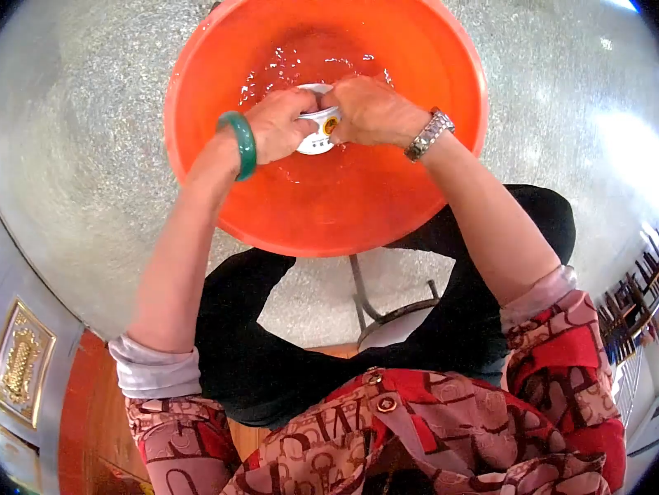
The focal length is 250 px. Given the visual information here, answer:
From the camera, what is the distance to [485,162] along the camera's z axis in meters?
0.520

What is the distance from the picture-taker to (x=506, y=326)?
0.188 meters

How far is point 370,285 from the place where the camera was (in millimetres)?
786

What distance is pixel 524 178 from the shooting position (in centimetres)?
55.2

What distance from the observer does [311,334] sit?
0.995 m

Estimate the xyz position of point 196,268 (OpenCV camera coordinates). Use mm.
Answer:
(-108, 17, 186)

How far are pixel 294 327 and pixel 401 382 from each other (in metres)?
0.840

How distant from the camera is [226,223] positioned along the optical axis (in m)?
0.275

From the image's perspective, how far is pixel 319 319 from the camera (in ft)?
3.025

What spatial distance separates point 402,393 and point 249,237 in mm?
226

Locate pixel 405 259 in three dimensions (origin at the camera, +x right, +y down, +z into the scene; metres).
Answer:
(0.225, 0.036, 0.734)

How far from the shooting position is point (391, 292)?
836 mm

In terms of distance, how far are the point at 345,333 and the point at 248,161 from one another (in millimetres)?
931

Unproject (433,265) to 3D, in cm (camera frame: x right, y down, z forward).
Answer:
(33.7, 5.8, 77.4)

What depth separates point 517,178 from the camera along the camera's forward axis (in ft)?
1.806

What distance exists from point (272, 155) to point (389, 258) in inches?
22.65
